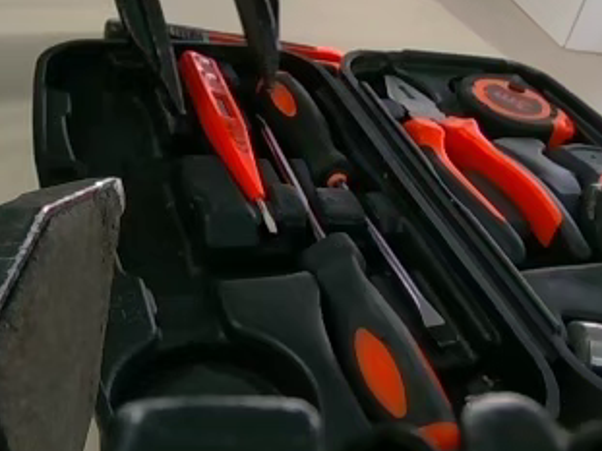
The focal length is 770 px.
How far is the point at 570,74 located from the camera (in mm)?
531

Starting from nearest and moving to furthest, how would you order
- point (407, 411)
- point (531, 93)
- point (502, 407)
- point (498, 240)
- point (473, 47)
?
point (502, 407) → point (407, 411) → point (498, 240) → point (531, 93) → point (473, 47)

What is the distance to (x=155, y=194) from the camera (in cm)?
29.1

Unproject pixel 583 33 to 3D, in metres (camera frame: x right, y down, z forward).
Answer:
(0.211, -0.144, 0.557)

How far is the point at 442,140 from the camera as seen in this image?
337 mm

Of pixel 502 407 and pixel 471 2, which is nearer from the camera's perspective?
pixel 502 407

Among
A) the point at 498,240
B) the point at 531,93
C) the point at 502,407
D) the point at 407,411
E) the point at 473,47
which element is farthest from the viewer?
the point at 473,47

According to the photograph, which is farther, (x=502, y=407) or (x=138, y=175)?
(x=138, y=175)

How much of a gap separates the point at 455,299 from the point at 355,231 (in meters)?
0.047

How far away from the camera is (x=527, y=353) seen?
242 mm

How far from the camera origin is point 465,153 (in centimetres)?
34.4

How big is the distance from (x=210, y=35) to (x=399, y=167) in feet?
0.430

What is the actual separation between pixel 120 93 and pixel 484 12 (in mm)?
370

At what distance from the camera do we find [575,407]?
24.1cm

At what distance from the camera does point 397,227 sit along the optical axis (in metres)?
0.293

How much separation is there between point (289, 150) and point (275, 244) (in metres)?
0.063

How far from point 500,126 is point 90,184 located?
0.308 metres

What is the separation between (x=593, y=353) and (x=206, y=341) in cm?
12.7

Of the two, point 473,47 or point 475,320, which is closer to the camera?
point 475,320

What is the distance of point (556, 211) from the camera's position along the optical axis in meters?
0.313

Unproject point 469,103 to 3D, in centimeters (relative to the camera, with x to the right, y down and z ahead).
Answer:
(8.5, -6.2, 38.2)

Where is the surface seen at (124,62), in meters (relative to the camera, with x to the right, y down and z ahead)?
(-0.079, -0.073, 0.338)

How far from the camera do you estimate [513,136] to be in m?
0.373
